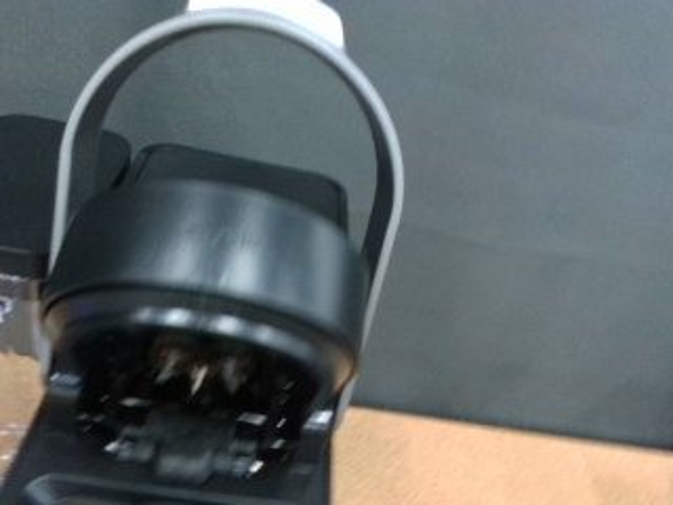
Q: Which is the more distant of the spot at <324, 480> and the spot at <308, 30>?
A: the spot at <324, 480>
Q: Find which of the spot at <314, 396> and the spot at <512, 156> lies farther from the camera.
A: the spot at <512, 156>
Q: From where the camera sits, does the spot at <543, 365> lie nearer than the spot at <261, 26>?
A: nope
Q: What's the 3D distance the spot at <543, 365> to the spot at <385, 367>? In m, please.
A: 0.166 meters
